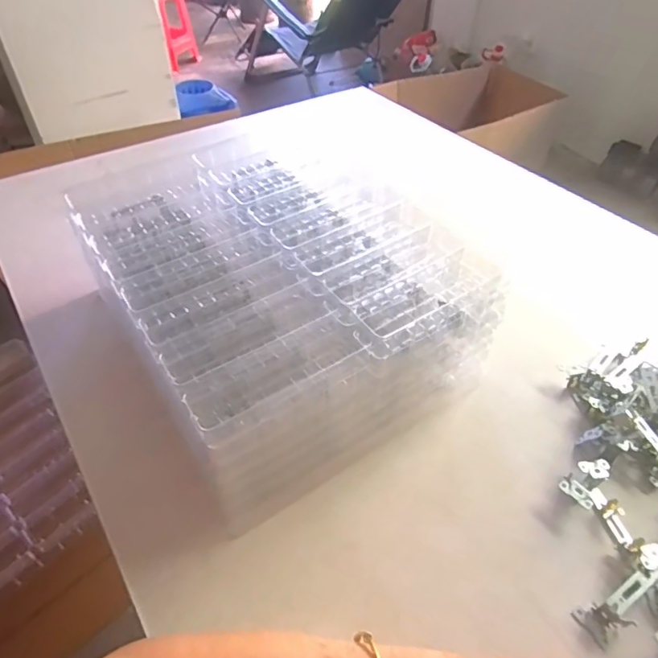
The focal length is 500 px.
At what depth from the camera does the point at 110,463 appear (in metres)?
0.531

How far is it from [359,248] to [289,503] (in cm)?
28.6

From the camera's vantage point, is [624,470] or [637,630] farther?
[624,470]

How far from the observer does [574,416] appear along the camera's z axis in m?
0.576

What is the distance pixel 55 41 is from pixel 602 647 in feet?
7.340

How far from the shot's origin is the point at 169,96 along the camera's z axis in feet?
6.796

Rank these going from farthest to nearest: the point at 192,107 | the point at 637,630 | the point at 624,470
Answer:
the point at 192,107
the point at 624,470
the point at 637,630

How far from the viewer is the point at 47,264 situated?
0.826 metres

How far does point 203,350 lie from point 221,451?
0.390 ft

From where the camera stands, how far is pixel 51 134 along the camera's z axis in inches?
77.91

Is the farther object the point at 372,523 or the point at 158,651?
the point at 372,523

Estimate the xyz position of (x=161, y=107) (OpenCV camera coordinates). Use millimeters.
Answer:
(-698, -922, 2068)

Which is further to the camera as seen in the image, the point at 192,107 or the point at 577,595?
the point at 192,107

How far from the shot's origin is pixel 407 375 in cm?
50.8

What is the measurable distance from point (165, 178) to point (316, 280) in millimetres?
309

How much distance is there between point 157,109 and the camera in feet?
6.776

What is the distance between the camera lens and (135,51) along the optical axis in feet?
6.215

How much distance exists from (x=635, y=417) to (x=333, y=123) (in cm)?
90.1

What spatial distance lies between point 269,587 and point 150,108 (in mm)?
2099

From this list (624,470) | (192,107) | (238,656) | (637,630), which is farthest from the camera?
(192,107)

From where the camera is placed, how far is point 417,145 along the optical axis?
3.738 ft

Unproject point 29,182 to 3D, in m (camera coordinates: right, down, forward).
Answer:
(-0.548, -0.269, 0.910)

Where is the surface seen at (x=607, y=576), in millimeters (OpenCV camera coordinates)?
(252, 224, 450)
